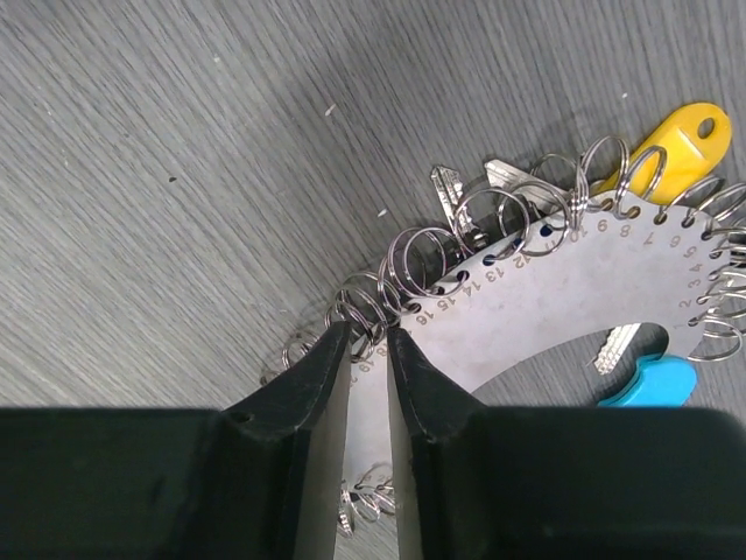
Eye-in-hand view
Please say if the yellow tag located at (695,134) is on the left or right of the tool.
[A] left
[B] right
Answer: B
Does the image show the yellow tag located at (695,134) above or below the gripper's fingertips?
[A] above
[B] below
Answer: A
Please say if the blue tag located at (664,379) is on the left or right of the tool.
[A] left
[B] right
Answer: B
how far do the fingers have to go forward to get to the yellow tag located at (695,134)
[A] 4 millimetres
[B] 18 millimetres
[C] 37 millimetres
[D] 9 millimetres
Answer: C
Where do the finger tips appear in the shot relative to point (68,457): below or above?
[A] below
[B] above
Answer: B
